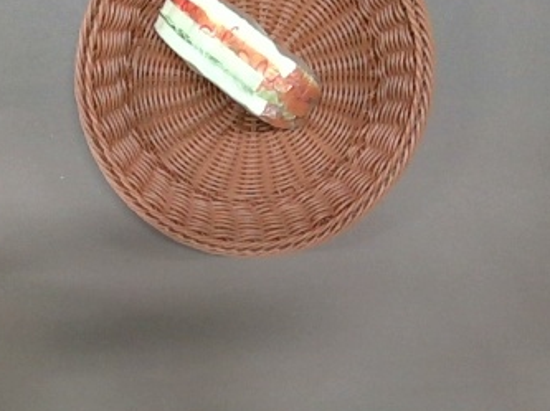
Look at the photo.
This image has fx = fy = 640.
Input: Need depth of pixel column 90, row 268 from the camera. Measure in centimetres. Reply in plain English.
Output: The estimated depth of pixel column 90, row 268 from the camera is 61.6 cm.
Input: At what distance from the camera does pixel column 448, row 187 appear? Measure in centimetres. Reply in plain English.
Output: Pixel column 448, row 187 sits 64.1 cm from the camera.
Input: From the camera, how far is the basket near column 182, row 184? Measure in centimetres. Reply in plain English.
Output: The basket near column 182, row 184 has a depth from the camera of 59.2 cm.
